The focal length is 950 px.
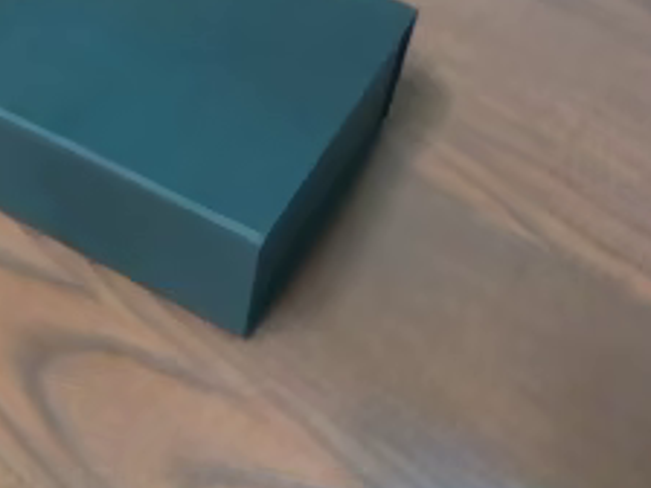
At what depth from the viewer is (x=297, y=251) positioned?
493mm

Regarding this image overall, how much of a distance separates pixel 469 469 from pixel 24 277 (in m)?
0.23

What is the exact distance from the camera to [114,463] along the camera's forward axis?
0.41 metres

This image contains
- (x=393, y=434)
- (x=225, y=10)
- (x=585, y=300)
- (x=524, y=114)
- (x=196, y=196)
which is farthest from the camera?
(x=524, y=114)

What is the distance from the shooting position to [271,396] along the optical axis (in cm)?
44.8

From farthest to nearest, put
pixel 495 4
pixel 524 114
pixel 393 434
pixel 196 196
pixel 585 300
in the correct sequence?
pixel 495 4 > pixel 524 114 > pixel 585 300 > pixel 393 434 > pixel 196 196

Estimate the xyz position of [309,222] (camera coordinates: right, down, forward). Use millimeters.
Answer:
(-10, -11, 484)

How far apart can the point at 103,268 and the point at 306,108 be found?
131 millimetres

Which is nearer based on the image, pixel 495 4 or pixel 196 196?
pixel 196 196

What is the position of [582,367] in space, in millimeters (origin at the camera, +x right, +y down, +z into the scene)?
(123, 61, 489)

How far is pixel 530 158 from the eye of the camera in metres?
0.57

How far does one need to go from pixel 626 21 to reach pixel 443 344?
301 millimetres

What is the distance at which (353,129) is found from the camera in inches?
18.72

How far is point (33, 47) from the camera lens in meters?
0.44

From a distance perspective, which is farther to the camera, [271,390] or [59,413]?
[271,390]

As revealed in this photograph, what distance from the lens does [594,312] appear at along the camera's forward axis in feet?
1.68

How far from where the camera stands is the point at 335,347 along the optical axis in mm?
471

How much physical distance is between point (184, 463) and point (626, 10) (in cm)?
44.4

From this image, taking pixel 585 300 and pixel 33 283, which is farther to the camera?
pixel 585 300

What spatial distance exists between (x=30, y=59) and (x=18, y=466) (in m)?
0.19

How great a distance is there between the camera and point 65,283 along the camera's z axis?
463 mm

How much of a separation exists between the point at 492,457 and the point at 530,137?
0.21m

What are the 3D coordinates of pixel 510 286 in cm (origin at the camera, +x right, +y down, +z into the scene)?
(9.3, 2.2, 51.3)
